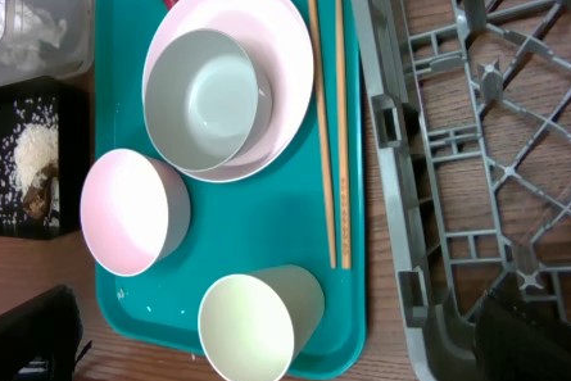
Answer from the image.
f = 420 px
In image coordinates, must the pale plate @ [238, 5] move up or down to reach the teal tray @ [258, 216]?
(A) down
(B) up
(A)
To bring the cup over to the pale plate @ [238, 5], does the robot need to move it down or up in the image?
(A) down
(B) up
(B)
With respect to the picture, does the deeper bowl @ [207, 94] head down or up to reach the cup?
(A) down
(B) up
(A)
